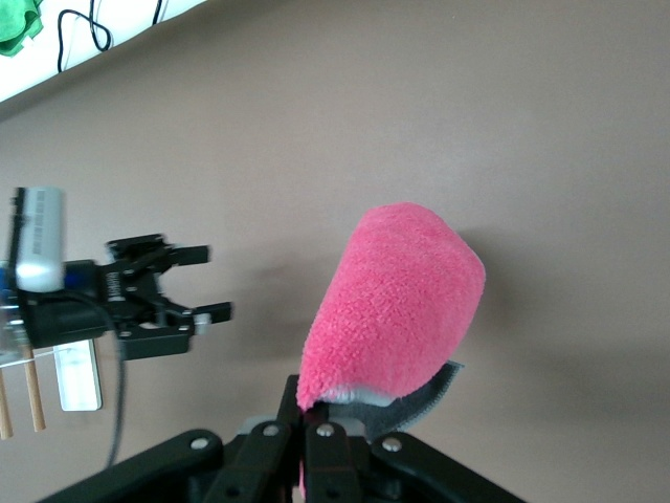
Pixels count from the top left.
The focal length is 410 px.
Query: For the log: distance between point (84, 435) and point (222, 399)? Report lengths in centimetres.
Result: Approximately 36.7 cm.
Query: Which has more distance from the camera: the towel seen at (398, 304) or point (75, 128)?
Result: Point (75, 128).
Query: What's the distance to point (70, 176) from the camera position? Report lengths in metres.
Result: 0.783 m or so.
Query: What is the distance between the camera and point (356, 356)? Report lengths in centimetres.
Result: I'd say 14.3 cm.
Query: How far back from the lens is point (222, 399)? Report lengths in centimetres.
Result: I'd say 65.4 cm.
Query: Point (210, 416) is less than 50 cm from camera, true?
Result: No.
